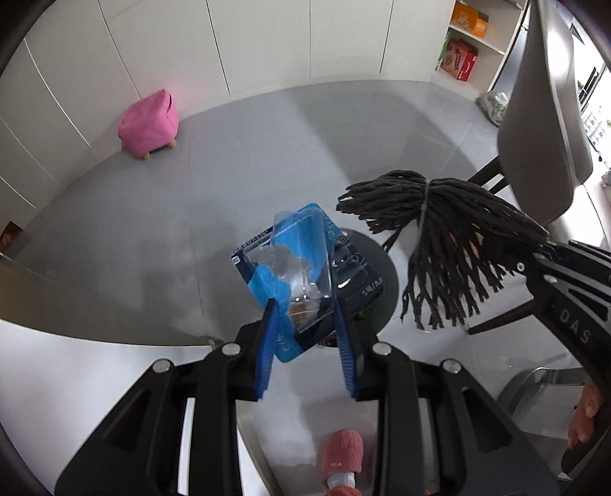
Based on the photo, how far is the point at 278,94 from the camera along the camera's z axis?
3.290 ft

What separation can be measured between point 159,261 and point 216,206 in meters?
0.278

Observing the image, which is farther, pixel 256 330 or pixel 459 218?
pixel 459 218

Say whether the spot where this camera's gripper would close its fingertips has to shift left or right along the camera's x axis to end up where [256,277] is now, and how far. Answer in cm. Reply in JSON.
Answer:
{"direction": "left", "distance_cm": 2.8}

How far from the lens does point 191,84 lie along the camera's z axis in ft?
2.679

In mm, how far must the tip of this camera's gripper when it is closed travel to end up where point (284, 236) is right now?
44

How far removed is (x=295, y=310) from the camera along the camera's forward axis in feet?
0.401

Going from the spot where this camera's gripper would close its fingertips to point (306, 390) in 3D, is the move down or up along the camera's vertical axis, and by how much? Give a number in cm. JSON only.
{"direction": "down", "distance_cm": 34.7}

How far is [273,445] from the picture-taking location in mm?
475

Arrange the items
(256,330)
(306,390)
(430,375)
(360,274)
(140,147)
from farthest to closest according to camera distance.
(140,147) > (306,390) > (360,274) > (256,330) > (430,375)

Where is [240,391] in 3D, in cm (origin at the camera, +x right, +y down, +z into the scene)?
(-2.1, 4.6, 6.3)

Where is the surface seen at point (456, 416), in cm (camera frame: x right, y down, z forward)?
(3.9, 4.4, 4.0)

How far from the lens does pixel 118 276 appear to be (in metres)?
0.663

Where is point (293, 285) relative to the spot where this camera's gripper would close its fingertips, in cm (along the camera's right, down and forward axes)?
(-0.8, -1.2, 0.7)

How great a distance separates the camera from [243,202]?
757 millimetres

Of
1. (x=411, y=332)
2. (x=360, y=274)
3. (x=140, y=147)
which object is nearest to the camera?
(x=360, y=274)

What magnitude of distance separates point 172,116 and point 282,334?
1098 mm

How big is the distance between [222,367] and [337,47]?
4.282 ft

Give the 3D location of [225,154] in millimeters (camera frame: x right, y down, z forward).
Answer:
(-324, -371, 846)

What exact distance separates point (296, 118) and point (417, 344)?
98.2cm

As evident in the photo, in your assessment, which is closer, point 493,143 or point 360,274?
point 360,274

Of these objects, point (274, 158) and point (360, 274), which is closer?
point (360, 274)

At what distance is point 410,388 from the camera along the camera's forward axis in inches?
2.12

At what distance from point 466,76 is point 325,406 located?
205.2 cm

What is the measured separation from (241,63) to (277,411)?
4.426 ft

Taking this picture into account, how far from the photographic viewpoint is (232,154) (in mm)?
844

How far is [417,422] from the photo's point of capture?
4.2 centimetres
